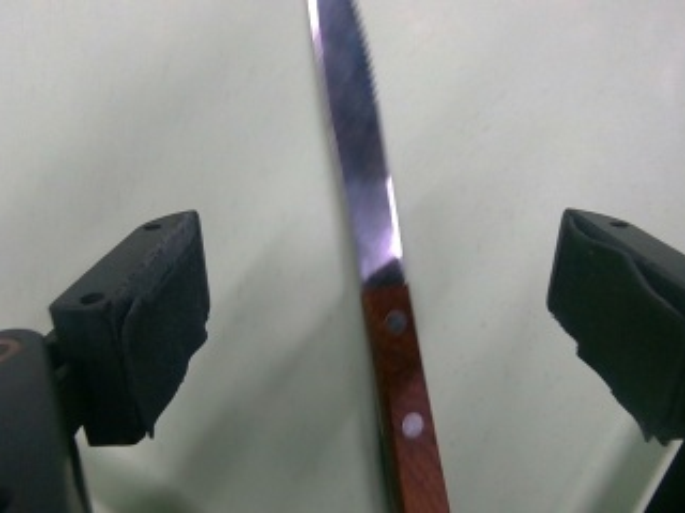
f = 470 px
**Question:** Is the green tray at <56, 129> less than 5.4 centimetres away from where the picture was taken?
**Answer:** No

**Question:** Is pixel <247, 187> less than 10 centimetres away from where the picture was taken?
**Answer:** No

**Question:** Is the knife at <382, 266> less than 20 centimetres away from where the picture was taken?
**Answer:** Yes

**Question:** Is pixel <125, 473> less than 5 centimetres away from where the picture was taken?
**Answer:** No

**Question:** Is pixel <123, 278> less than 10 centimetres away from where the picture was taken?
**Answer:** Yes

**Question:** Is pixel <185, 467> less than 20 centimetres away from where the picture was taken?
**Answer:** Yes

